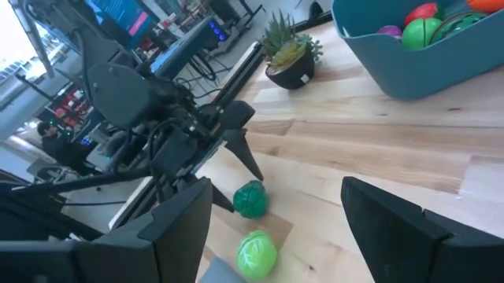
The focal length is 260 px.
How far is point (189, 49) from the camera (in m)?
1.087
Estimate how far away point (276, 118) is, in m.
0.511
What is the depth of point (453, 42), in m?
0.251
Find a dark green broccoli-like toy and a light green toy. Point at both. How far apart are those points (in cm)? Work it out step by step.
Dark green broccoli-like toy: at (250, 196), depth ≈ 35.2 cm
Light green toy: at (256, 256), depth ≈ 28.0 cm
Difference across the image ≈ 5.1 cm
Depth difference = 35.2 − 28.0 = 7.2 cm
Total distance = √(difference across the image² + depth difference²) = √(5.1² + 7.2²) = 8.8 cm
